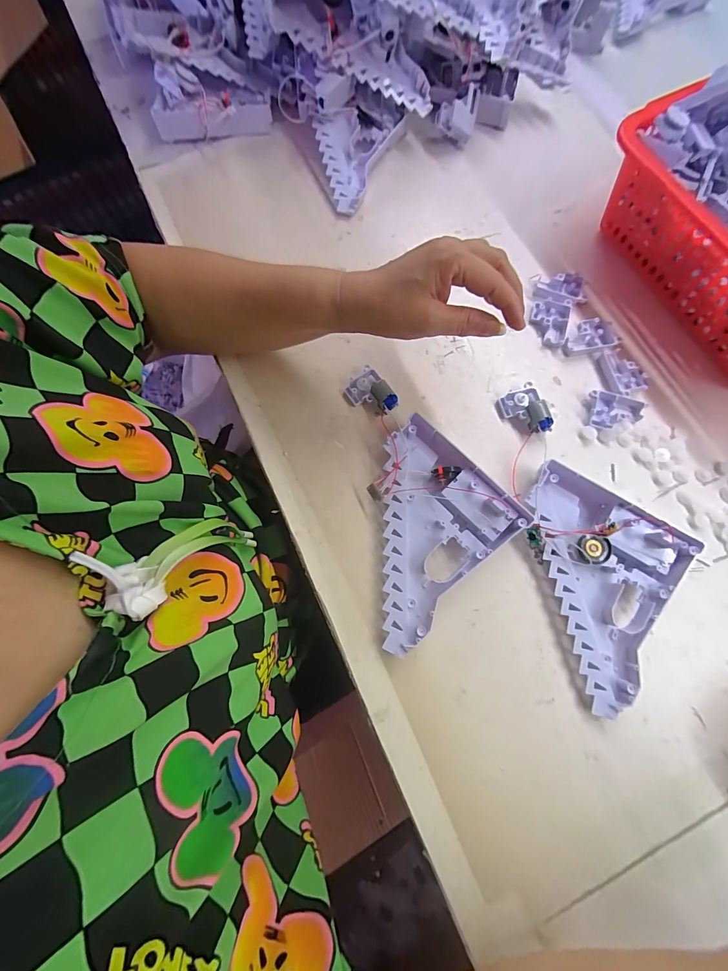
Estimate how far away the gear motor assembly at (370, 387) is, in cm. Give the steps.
Edges: (353, 378), (388, 413)
Actual span ~ 4.8 cm
Apparent span = sqrt((388 - 353)**2 + (413 - 378)**2) = 49 px
Focal length ~ 360 px
Depth = focal length * actual span / apparent span = 360 * 4.8 / 49 = 35.3 cm
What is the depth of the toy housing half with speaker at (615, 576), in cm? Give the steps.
Edges: (675, 528), (592, 715)
Actual span ~ 17.0 cm
Apparent span = sqrt((675 - 592)**2 + (715 - 528)**2) = 205 px
Depth = focal length * actual span / apparent span = 360 * 17.0 / 205 = 29.9 cm
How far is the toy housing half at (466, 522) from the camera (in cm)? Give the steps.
Edges: (519, 502), (383, 649)
Actual span ~ 17.2 cm
Apparent span = sqrt((519 - 383)**2 + (649 - 502)**2) = 200 px
Depth = focal length * actual span / apparent span = 360 * 17.2 / 200 = 31.0 cm
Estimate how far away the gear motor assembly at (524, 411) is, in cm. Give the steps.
Edges: (525, 385), (544, 432)
Actual span ~ 4.9 cm
Apparent span = sqrt((544 - 525)**2 + (432 - 385)**2) = 51 px
Depth = focal length * actual span / apparent span = 360 * 4.9 / 51 = 34.6 cm
